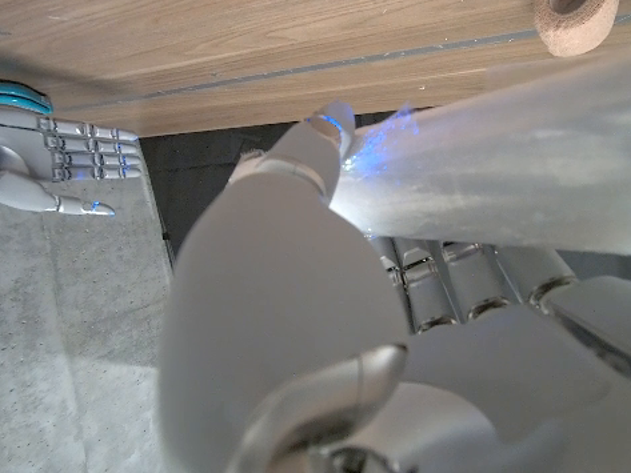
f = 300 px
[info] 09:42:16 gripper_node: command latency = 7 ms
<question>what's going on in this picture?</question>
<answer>a silvery robot hand is holding a translucent whitish object near a wooden surface, with another robot hand off to the left.</answer>
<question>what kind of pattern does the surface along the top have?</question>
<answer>wood grain</answer>
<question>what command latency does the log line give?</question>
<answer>7 ms</answer>
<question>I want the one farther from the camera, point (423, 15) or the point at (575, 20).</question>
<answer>Point (423, 15)</answer>
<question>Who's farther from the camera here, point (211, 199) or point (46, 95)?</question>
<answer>Point (211, 199)</answer>
